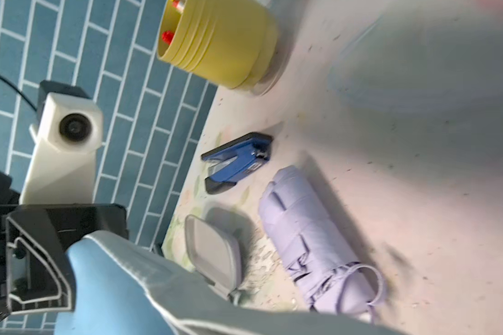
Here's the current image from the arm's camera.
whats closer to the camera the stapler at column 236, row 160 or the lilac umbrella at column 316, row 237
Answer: the lilac umbrella
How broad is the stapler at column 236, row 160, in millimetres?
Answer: around 53 mm
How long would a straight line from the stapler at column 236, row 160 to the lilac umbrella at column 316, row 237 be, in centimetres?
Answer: around 19.8 cm
